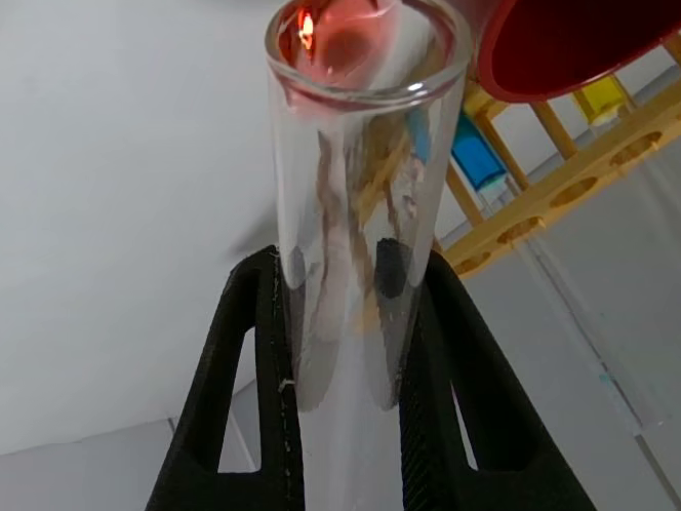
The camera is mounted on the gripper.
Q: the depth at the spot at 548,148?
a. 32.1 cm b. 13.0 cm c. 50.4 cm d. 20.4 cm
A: c
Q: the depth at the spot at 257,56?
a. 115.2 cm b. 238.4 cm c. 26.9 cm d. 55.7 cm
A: c
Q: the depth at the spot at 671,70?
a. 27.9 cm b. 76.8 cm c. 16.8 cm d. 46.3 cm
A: d
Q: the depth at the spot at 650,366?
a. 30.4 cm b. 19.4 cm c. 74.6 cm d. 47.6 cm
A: d
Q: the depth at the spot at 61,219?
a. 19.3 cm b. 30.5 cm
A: b
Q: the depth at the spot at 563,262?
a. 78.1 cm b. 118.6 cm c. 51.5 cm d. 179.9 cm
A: c
